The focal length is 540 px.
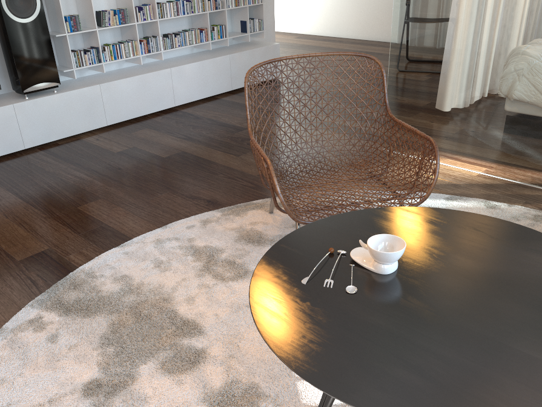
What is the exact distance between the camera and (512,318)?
3.68ft

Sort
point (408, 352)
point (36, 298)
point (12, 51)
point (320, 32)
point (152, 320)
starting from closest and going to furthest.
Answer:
1. point (408, 352)
2. point (152, 320)
3. point (36, 298)
4. point (12, 51)
5. point (320, 32)

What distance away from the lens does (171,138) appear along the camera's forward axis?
378 cm

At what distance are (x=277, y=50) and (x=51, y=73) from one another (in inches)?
87.6

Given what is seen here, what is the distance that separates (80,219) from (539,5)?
7.90 feet

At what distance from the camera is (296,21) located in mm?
7741

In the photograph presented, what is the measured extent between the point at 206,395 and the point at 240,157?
6.64 ft

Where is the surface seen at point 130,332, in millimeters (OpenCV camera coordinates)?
(-494, 453, 1842)

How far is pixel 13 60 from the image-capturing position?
347 cm

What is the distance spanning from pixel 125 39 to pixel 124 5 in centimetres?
26

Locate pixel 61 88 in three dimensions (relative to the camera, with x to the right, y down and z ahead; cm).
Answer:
(-149, -81, 383)

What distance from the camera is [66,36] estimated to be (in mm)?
3776

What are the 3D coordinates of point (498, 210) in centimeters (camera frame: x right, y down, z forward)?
(108, 3, 259)

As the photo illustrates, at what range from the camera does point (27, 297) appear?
207 centimetres

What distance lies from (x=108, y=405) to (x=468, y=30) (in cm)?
245

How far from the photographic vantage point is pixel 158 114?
4329mm

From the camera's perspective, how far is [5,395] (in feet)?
5.17

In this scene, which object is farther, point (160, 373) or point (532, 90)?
point (532, 90)

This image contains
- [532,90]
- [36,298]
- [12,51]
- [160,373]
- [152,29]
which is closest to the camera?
[160,373]

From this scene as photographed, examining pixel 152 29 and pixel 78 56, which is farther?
pixel 152 29

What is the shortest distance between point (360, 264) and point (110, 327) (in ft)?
3.31

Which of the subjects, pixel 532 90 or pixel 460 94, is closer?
pixel 532 90

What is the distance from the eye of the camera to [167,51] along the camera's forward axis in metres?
4.68
